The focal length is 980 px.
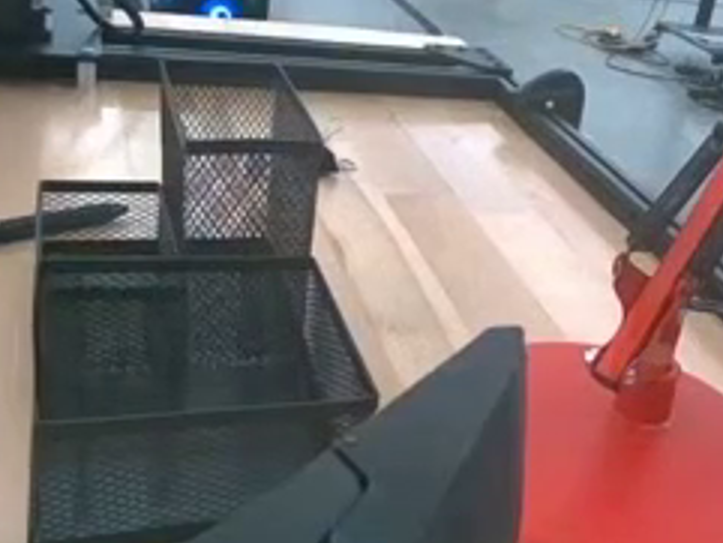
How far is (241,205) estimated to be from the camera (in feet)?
1.382

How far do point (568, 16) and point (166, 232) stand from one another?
394.0cm

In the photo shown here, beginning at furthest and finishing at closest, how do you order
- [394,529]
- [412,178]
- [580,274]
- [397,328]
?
[412,178]
[580,274]
[397,328]
[394,529]

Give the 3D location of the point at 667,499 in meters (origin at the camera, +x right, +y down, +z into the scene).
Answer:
(0.109, 0.082, 0.337)

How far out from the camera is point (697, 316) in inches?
20.68

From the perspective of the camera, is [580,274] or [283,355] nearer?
[283,355]

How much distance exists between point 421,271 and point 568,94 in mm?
306

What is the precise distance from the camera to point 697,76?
389.0 centimetres

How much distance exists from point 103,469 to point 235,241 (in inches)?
4.43

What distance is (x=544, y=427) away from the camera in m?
0.369

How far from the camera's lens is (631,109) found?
11.388 feet

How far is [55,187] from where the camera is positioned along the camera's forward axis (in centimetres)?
49.8

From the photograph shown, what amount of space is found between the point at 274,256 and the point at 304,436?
3.10 inches

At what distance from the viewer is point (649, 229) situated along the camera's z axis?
1.176 feet

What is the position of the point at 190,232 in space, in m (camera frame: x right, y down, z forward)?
(-0.069, -0.017, 0.438)

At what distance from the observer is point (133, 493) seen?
352 mm

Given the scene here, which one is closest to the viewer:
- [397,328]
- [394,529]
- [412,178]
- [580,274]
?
[394,529]

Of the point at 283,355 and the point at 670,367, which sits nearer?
the point at 670,367

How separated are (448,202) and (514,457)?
1.751 feet

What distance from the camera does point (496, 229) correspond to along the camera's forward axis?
1.950ft

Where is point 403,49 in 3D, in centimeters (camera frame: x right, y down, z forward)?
(3.8, -19.0, 84.2)

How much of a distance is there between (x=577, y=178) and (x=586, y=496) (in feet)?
1.252

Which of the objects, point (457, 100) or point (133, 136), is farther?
point (457, 100)
